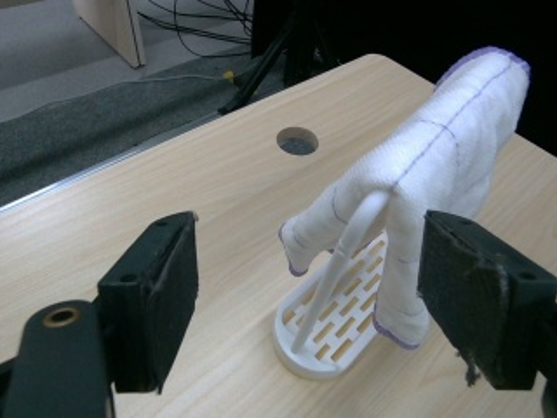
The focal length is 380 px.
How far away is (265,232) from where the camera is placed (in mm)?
353

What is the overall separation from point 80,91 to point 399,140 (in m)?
1.559

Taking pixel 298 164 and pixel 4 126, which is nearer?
pixel 298 164

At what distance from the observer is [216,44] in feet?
5.644

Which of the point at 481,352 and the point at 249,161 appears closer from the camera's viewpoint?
the point at 481,352

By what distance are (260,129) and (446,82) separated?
0.283 metres

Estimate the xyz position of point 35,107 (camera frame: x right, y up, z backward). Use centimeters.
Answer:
(-86.9, 36.5, -133.8)

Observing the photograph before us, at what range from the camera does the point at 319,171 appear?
0.410 m

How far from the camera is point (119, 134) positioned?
4.257ft

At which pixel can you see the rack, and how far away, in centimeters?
(329, 337), 28.6 centimeters

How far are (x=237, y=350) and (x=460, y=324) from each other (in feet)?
0.755

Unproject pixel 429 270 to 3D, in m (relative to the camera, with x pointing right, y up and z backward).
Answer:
(0.038, -0.015, -0.094)

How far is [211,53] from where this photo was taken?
5.481 ft

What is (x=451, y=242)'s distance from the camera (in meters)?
0.084

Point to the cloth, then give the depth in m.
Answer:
(423, 175), 0.134 m

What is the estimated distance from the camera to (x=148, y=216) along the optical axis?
0.350m

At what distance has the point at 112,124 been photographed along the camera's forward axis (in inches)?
52.18

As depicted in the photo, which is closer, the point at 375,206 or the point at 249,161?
the point at 375,206

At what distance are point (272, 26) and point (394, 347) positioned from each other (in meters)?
1.309
